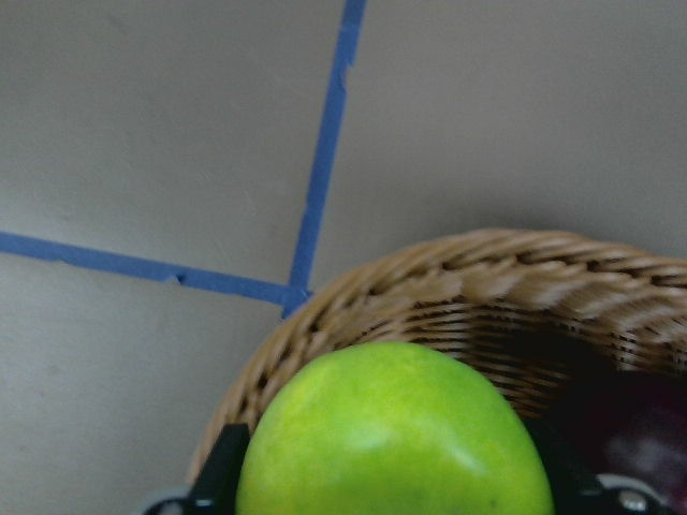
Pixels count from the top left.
At what distance from the camera does the surface at (338, 185) appear?
(a) 83.2 cm
(b) 24.5 cm
(c) 13.3 cm
(d) 45.1 cm
-> (b) 24.5 cm
At what distance from the camera does the surface at (63, 20) appear?
(a) 22.8 cm
(b) 10.8 cm
(c) 15.7 cm
(d) 7.4 cm
-> (a) 22.8 cm
At what distance from the camera does the surface at (257, 370) appear?
(a) 9.9 cm
(b) 17.8 cm
-> (b) 17.8 cm
